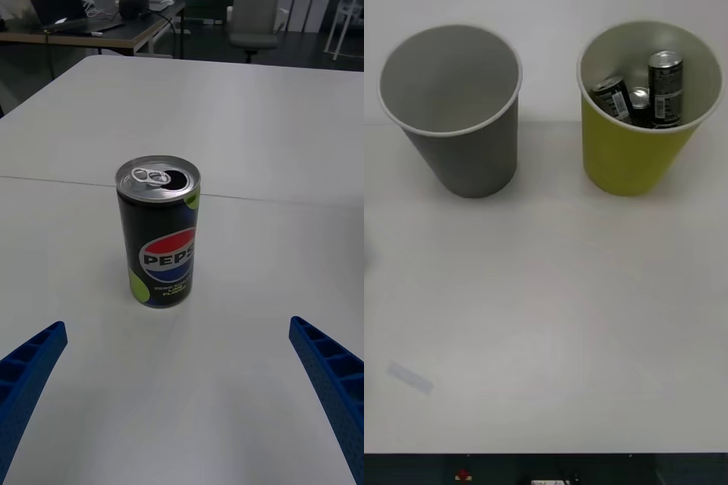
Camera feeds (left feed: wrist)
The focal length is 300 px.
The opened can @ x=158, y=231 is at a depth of 17.9 centimetres.
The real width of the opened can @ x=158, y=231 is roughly 4.7 centimetres.
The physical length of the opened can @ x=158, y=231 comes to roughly 11.5 centimetres.
